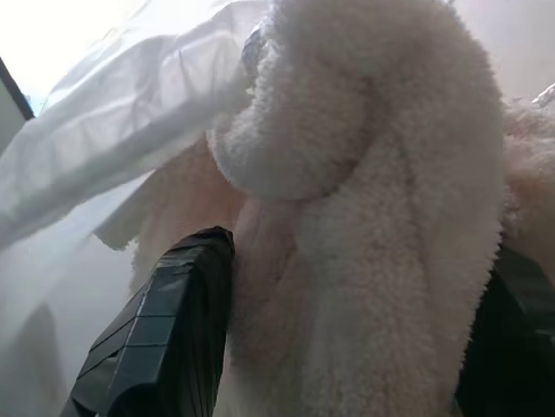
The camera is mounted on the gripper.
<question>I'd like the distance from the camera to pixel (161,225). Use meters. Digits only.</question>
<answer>0.142</answer>
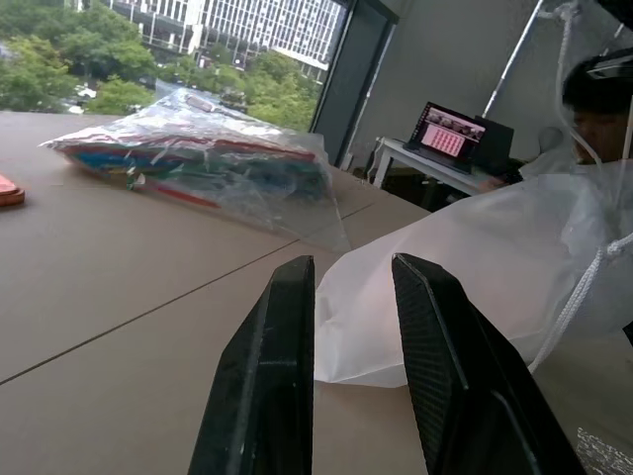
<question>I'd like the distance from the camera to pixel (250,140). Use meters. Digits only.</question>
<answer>0.539</answer>
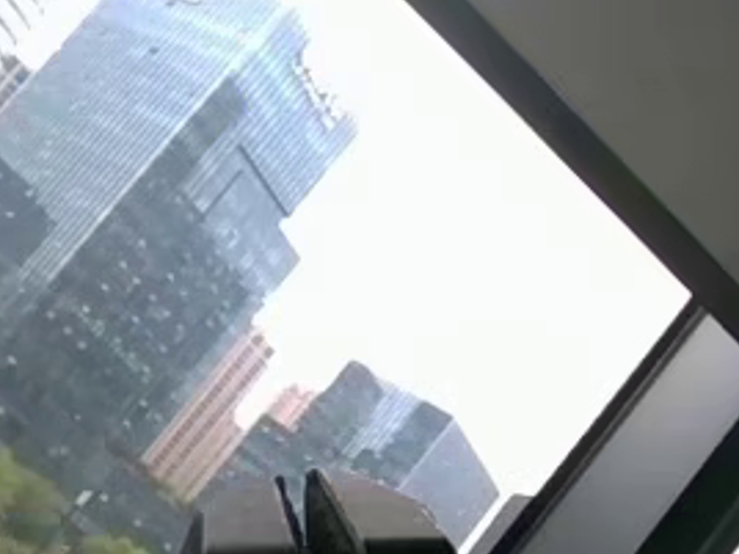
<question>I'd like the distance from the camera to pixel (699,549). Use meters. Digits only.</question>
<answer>1.035</answer>
